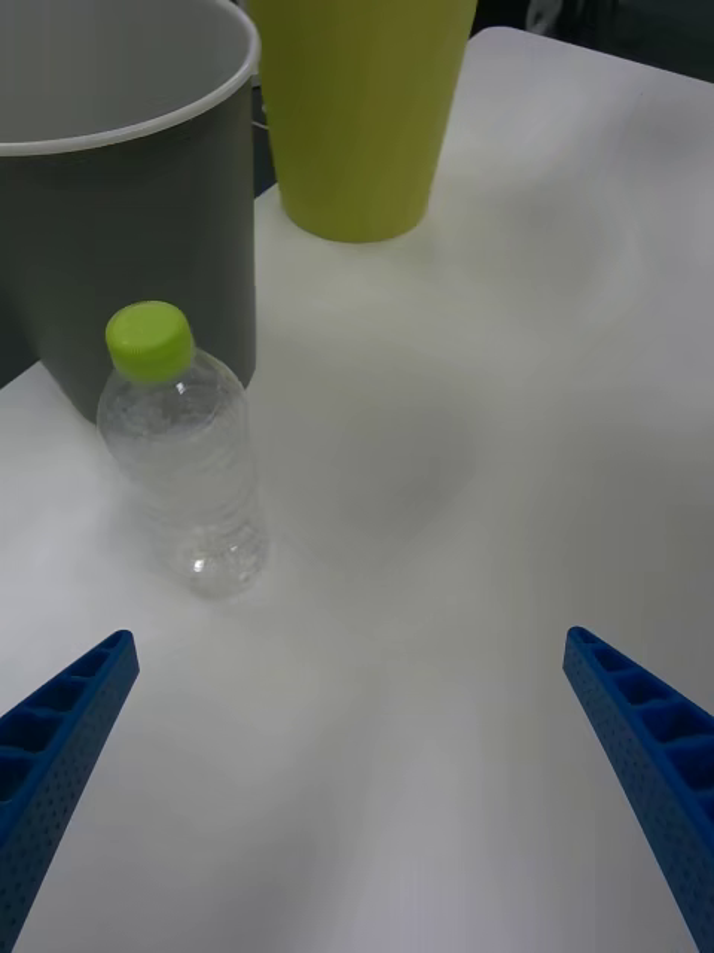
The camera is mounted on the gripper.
The gray bin lies at roughly 10.1 inches from the camera.
A grasp on the lime-green cap requires a jaw opening of about 1.2 inches.
The camera depth at the lime-green cap is 8.5 inches.
For the bottle, the width is 2.3 inches.
From where the picture was taken, the bottle is about 9.6 inches away.
